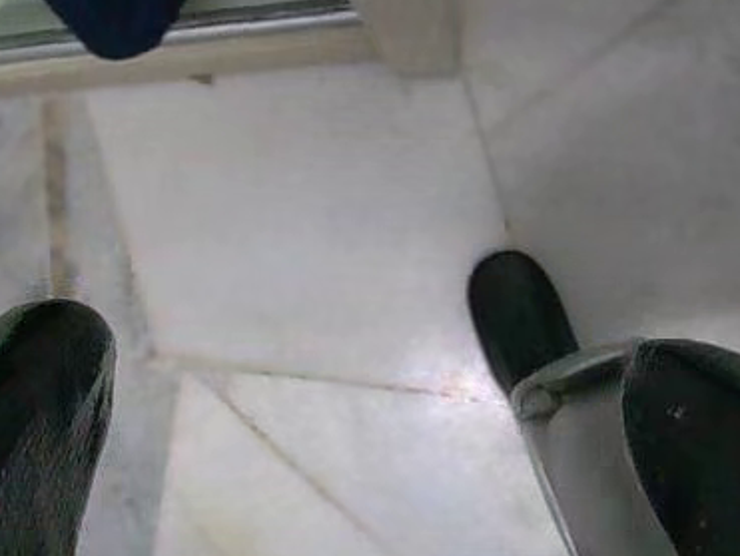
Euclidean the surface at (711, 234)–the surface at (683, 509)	56 centimetres
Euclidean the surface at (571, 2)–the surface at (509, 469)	35 centimetres
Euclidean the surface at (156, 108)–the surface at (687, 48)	40 centimetres
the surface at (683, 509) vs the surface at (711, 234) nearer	The surface at (683, 509)
